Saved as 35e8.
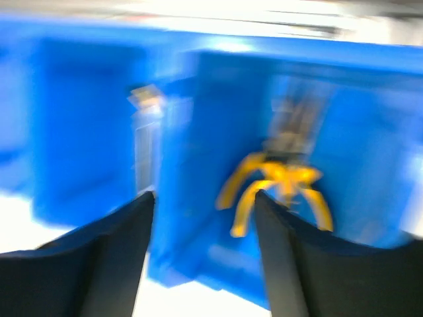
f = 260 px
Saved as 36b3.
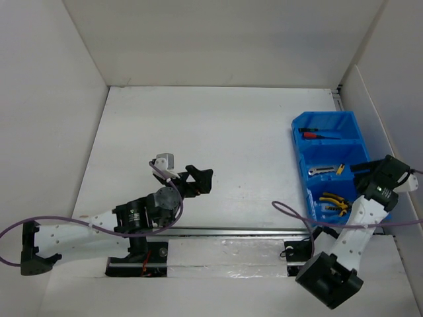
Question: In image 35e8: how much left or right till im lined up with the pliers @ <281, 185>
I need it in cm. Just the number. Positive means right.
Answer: 7.6

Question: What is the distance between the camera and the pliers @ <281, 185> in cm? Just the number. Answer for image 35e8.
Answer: 26.7

